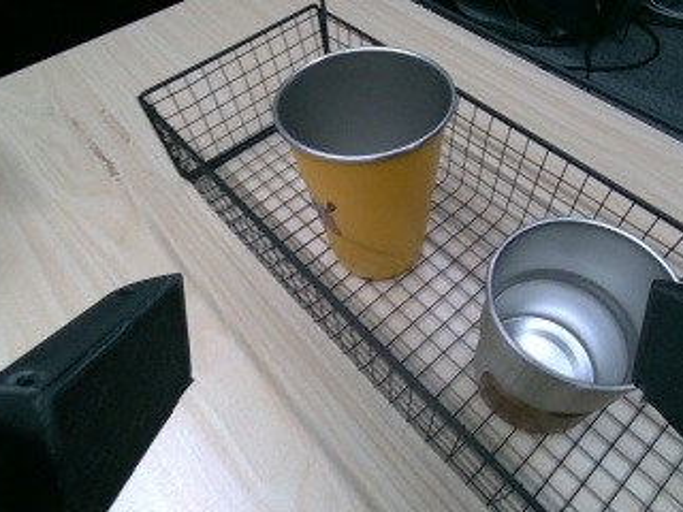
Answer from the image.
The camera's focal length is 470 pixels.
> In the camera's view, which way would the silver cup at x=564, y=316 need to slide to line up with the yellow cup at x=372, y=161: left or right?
Left.
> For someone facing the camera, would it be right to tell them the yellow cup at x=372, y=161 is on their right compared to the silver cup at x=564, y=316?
Yes.
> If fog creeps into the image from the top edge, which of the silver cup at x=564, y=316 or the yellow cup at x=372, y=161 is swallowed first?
The yellow cup.
